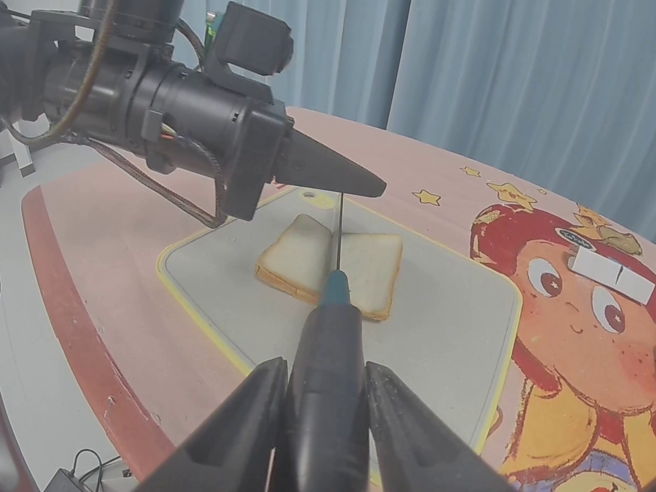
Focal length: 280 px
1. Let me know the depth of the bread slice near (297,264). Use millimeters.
201 mm
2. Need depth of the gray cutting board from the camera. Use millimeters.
175 mm
